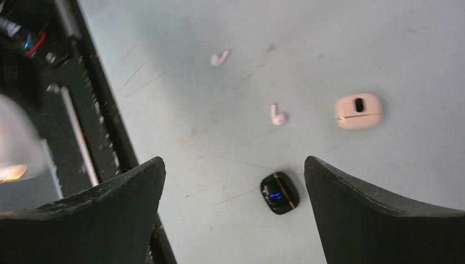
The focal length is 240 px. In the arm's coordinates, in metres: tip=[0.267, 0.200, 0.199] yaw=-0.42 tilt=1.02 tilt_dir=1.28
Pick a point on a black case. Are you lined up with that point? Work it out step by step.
Black case: at (279, 192)
Where the gripper would land if lowered straight down: (263, 161)
Gap right in the picture: about 0.021 m
Gap up in the picture: about -0.041 m
Picture right, in the arm's axes = (cos(yaw), sin(yaw)) = (cos(-0.42), sin(-0.42)) = (0.913, -0.408)
Picture up, in the arm's axes = (-sin(yaw), cos(yaw)) = (0.408, 0.913)
Move = gap right * picture right + gap up * picture up = 0.021 * (0.913, -0.408) + (-0.041) * (0.408, 0.913) = (0.002, -0.046) m
Target = tip + move = (0.267, 0.200) + (0.002, -0.046) = (0.269, 0.154) m
Distance to move = sqrt(0.002^2 + (-0.046)^2) = 0.046 m
Lined up (within 0.02 m)? 0.046 >= 0.02, so no
